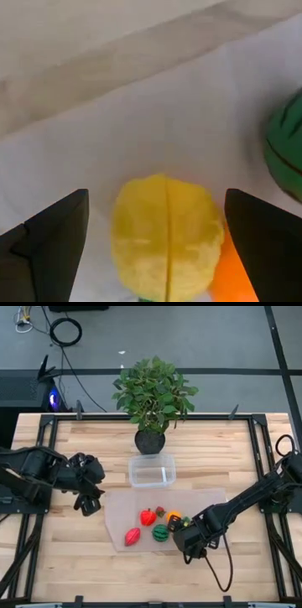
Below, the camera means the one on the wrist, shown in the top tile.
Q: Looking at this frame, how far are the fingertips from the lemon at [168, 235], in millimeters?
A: I'd put it at 14mm.
